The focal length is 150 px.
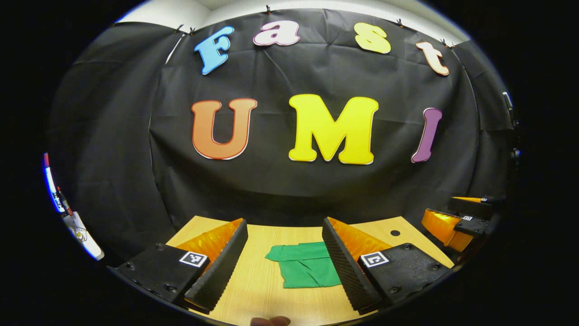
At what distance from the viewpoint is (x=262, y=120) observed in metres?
0.43

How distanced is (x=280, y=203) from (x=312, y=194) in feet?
0.41

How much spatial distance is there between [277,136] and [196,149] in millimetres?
317

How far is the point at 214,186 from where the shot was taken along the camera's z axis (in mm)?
499

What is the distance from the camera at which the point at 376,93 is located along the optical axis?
14.86 inches

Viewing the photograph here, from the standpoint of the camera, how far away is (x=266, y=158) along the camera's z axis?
0.46m

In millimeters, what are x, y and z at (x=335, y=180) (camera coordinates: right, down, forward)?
(167, 64, 495)

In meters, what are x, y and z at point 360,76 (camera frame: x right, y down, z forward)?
(0.243, -0.341, 0.359)

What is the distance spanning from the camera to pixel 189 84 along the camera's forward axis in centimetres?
42.5

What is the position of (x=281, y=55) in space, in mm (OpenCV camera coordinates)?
(-28, -442, 374)

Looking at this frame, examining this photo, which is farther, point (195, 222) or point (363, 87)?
point (195, 222)

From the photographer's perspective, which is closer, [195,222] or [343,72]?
[343,72]

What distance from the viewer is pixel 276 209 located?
532 millimetres

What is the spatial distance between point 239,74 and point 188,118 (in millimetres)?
277

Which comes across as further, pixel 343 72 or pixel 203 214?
pixel 203 214

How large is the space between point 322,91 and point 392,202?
61.7cm

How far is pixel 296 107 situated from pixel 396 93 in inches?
15.65

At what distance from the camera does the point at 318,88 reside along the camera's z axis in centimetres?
39.3

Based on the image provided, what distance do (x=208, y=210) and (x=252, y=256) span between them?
30.3 cm

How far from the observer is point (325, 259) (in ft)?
1.24

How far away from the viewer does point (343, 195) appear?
519 millimetres
